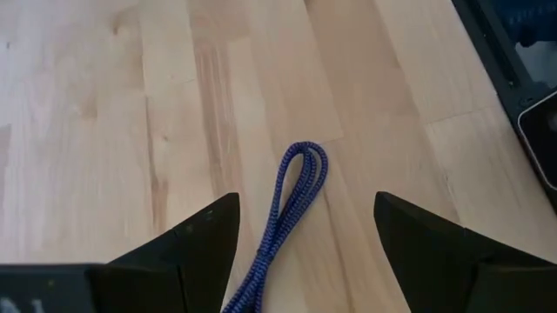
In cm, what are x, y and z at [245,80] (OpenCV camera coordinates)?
(-2.6, -5.8, 20.7)

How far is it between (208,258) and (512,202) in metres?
0.163

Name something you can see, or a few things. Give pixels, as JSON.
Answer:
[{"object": "cable", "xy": [300, 174]}]

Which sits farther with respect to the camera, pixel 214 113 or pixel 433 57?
pixel 214 113

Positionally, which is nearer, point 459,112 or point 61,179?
point 459,112

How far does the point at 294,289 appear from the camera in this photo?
0.540 feet

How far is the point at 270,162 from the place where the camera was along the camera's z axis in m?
0.188

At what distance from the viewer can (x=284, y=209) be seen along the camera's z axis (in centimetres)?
17.3

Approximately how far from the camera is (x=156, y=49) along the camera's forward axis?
235mm

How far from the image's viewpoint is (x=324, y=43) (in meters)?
0.199

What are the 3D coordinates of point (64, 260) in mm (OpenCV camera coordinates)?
(-159, 75, 206)

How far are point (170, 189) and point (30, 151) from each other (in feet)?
0.477

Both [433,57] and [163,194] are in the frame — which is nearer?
[433,57]

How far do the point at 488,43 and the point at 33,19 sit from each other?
1.320 feet

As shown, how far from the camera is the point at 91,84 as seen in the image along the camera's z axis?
24.3 cm

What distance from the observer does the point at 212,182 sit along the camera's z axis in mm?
194

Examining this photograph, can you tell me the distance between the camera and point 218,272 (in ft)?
0.269

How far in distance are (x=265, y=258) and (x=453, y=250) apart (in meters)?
0.117
